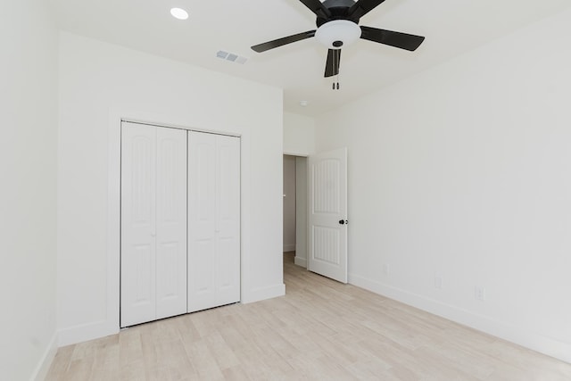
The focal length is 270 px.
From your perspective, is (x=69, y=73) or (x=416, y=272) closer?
(x=69, y=73)

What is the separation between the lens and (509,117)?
2.51 metres

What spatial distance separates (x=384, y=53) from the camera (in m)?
2.80

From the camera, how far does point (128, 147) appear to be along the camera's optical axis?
108 inches

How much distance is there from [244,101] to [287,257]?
370 cm

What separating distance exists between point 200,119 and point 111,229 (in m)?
1.47

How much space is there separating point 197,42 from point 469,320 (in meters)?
3.90

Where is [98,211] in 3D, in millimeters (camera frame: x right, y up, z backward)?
(-1781, -196, -2557)

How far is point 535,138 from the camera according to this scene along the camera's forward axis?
235 cm

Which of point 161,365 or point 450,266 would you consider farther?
point 450,266

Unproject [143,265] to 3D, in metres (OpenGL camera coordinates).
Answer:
(-1.48, -0.78, -2.79)

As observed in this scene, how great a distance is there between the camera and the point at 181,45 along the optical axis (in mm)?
2684

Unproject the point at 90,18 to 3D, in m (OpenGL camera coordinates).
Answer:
(-1.66, 1.46, -2.28)

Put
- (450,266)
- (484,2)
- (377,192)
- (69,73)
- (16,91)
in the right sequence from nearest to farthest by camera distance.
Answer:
1. (16,91)
2. (484,2)
3. (69,73)
4. (450,266)
5. (377,192)

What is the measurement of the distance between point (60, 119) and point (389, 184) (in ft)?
12.1

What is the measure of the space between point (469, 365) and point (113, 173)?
3.51 metres

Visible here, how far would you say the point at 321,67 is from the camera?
3102 millimetres

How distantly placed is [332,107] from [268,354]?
144 inches

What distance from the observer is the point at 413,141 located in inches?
131

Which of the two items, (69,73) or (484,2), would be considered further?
(69,73)

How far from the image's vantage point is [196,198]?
123 inches

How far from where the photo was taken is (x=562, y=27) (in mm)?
2205

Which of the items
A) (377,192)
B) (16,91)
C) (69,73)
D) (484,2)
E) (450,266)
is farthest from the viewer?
(377,192)
